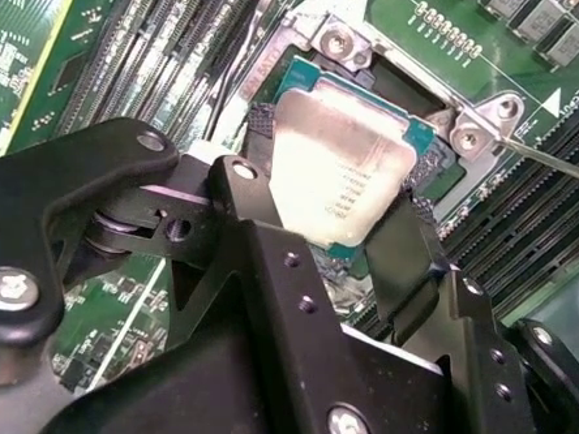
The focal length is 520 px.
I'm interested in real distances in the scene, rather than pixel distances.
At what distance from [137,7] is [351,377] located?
112 mm

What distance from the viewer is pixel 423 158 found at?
0.152 m

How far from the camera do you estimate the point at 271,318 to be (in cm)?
7.2

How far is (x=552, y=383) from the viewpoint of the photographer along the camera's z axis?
0.101 meters

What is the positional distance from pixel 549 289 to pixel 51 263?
0.535ft

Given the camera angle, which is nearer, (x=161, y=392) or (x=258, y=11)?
(x=161, y=392)

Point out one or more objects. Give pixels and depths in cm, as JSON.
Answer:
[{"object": "dark socket", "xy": [398, 80], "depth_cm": 14.3}, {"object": "cpu", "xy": [333, 153], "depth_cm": 14.3}]

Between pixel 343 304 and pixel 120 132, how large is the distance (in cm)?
10.9

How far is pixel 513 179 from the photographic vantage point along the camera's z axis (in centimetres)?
15.8

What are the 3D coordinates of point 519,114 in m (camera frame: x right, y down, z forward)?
(0.065, -0.029, 0.146)

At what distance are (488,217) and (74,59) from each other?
0.418ft

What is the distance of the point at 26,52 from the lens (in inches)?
5.78

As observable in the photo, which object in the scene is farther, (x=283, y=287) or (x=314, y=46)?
(x=314, y=46)

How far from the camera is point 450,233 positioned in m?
0.167

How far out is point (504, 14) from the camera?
128 mm

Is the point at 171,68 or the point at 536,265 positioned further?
the point at 536,265

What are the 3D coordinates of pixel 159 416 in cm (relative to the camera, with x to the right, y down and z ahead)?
(-1.5, 2.3, 5.9)

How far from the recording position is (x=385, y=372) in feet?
0.273
